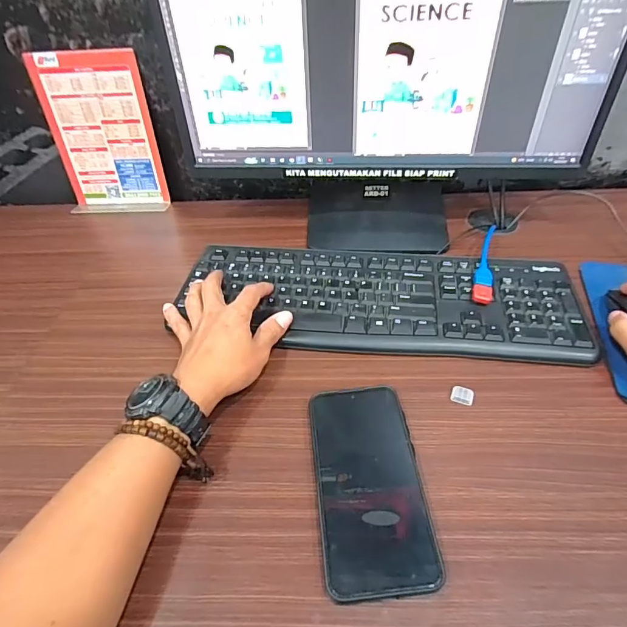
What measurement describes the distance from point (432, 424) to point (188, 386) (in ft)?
0.694

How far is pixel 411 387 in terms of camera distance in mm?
401

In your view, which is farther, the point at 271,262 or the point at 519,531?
the point at 271,262

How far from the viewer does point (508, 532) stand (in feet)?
1.012

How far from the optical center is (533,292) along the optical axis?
0.460 meters

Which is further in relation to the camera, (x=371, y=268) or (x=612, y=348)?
(x=371, y=268)

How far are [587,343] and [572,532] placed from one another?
0.593 ft

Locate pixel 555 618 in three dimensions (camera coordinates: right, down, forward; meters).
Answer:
(0.153, 0.193, 0.271)

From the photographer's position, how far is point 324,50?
46.5 cm

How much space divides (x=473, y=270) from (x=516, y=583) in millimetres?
311

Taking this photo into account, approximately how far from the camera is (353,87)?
19.15 inches

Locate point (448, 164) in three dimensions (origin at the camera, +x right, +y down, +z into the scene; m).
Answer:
(0.168, -0.185, 0.533)

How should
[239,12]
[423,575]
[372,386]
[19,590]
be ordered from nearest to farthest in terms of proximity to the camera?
1. [19,590]
2. [423,575]
3. [372,386]
4. [239,12]

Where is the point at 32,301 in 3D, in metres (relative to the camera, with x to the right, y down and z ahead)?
(-0.337, -0.014, 0.512)

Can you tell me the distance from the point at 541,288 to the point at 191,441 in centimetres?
38.8

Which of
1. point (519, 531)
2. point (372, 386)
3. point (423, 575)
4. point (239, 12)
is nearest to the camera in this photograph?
point (423, 575)

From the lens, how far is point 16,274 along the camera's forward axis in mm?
552

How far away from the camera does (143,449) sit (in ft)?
1.003

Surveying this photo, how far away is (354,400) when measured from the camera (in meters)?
0.379

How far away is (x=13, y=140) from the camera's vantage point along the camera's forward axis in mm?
657

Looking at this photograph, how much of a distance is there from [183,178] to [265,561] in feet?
1.911

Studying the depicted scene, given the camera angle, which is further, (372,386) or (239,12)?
(239,12)

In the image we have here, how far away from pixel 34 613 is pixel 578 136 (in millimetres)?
646
